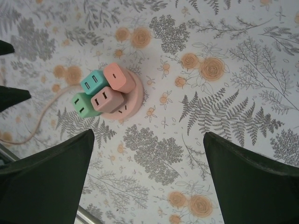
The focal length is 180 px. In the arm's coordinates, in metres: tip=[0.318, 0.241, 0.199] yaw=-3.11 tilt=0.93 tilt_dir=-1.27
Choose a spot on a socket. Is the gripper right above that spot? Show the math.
Socket: pixel (133, 95)
Going straight down, the gripper lands at: (185, 123)
Offset right in the image ≈ -0.086 m
Offset up in the image ≈ 0.050 m
Image right, in the arm's axes = (cos(yaw), sin(yaw)) = (cos(-3.11), sin(-3.11)) = (-1.000, -0.032)
Image up, in the arm's axes = (-sin(yaw), cos(yaw)) = (0.032, -1.000)
Move = offset right × image right + offset up × image up = -0.086 × (-1.000, -0.032) + 0.050 × (0.032, -1.000) = (0.088, -0.047) m
New position = tip + move = (0.318, 0.241) + (0.088, -0.047) = (0.406, 0.194) m
Distance to move = √(0.088² + (-0.047)²) = 0.100 m
Lined up (within 0.02 m)? 0.100 ≥ 0.02, so no
